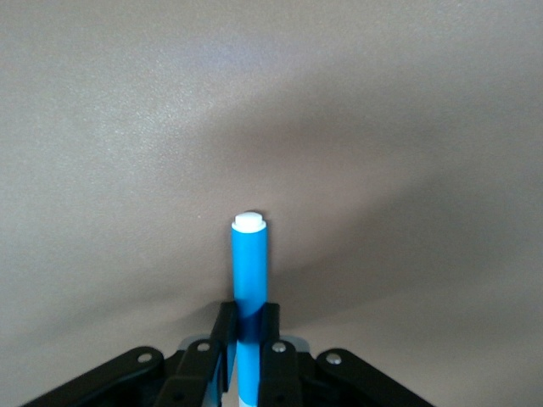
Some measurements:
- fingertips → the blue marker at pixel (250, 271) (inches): 1.3
